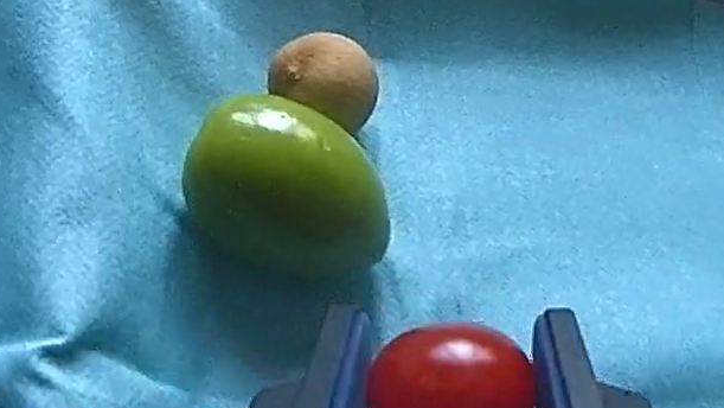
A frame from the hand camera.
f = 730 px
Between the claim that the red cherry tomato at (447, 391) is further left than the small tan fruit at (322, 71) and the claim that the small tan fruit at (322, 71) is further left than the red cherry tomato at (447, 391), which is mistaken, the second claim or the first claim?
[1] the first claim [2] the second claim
[1]
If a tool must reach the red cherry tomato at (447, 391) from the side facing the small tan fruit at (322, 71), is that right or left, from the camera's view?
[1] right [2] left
[2]
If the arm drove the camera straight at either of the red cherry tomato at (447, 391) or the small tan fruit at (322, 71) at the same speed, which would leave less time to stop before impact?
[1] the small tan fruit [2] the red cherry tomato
[2]
